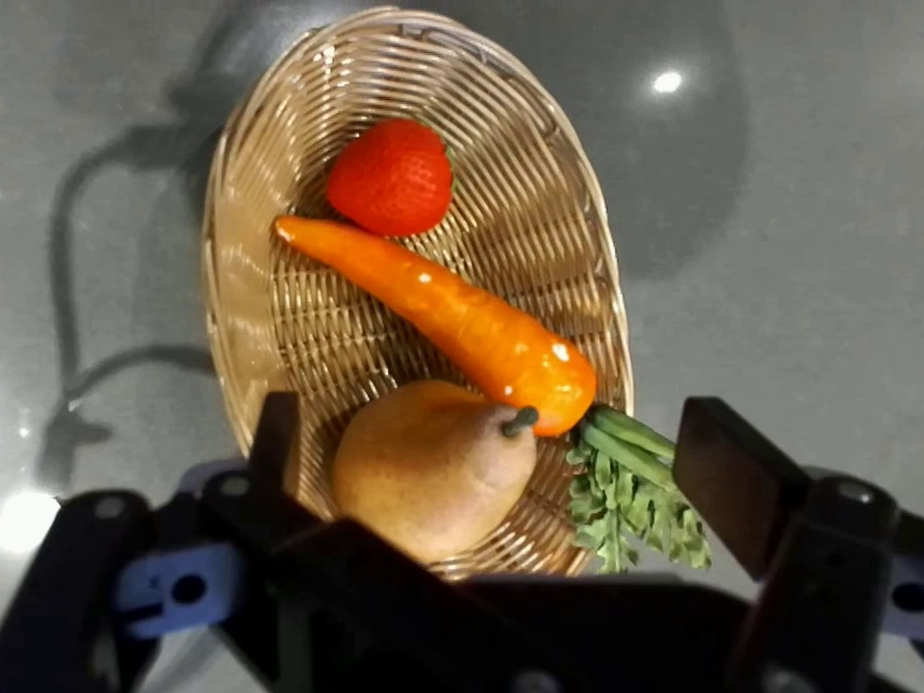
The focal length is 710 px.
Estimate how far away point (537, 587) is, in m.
0.096
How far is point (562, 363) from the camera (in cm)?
26.6
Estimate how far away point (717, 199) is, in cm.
36.9
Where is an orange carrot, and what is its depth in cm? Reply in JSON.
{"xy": [440, 309], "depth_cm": 27.0}
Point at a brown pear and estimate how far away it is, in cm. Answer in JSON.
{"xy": [420, 472], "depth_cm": 22.7}
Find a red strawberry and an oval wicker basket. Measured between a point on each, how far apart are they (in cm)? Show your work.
Red strawberry: pixel (392, 178), depth ≈ 25.6 cm
Oval wicker basket: pixel (241, 280), depth ≈ 25.2 cm
Offset across the image ≈ 6.6 cm
Depth offset = 25.6 - 25.2 = 0.4 cm
Distance = sqrt(offset across the image^2 + depth offset^2) = sqrt(6.6^2 + 0.4^2) = 6.6 cm
